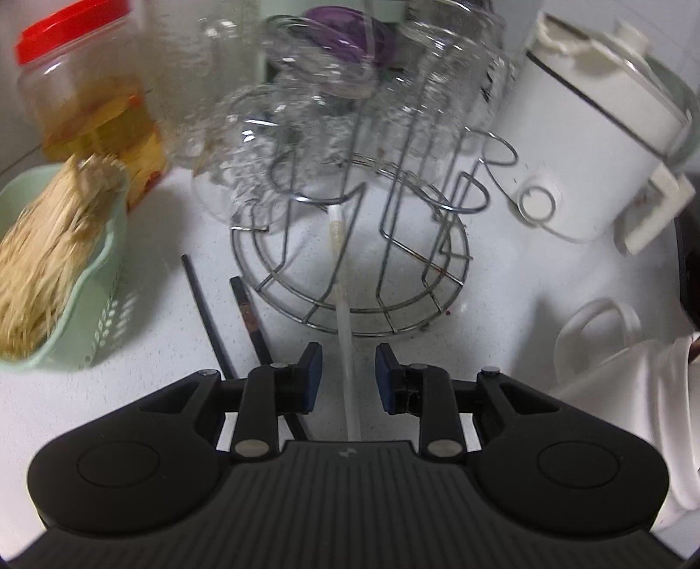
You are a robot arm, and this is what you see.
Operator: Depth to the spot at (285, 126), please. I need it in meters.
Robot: Approx. 0.145 m.
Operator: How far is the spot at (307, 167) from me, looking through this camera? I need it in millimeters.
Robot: Approx. 172 mm.
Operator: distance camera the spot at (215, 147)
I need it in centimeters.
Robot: Approx. 15.0 cm.
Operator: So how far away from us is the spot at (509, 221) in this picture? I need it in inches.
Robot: Approx. 10.6 in.
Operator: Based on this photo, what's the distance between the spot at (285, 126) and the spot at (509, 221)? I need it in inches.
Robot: Approx. 8.5 in.
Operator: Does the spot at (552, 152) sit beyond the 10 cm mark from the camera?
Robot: Yes.
